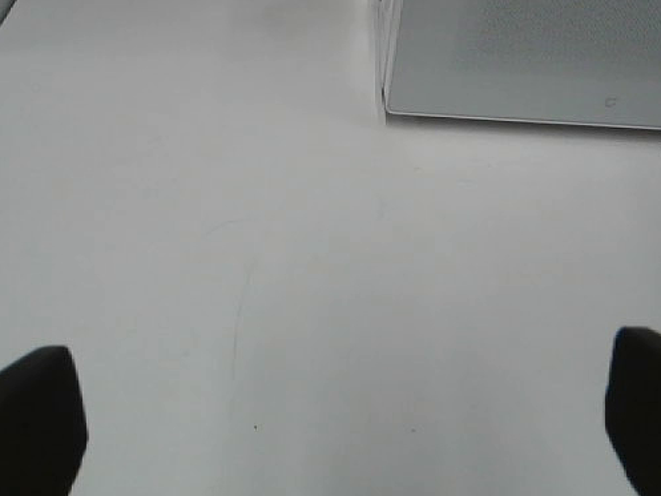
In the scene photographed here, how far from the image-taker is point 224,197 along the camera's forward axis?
48.3 cm

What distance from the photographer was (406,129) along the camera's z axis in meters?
0.54

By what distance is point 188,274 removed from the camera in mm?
440

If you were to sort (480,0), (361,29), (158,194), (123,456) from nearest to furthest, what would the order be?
(123,456) < (480,0) < (158,194) < (361,29)

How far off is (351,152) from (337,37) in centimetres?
15.2

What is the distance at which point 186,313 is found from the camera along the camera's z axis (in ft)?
1.38

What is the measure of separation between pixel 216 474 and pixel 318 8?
1.487 ft

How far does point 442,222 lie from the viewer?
47.7cm

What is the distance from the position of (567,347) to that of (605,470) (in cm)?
7.7

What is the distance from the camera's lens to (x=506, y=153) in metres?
0.52

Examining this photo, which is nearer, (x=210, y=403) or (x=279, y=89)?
(x=210, y=403)

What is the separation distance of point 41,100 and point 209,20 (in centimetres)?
17.1

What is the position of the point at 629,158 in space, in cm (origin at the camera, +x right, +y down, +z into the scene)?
(24.1, -7.2, 52.5)

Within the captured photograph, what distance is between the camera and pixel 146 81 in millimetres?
560

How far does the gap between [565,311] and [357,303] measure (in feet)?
0.46

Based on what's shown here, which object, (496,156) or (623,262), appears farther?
(496,156)

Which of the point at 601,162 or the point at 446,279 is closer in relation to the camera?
the point at 446,279

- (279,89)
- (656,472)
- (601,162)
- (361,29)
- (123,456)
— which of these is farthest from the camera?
(361,29)

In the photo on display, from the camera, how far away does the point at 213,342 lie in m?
0.41

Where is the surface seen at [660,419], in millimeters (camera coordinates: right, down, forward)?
(52, 27, 104)

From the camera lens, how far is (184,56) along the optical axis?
1.915ft

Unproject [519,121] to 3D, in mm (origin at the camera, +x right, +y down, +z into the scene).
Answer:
(154, -103, 530)

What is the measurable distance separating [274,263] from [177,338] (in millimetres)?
81
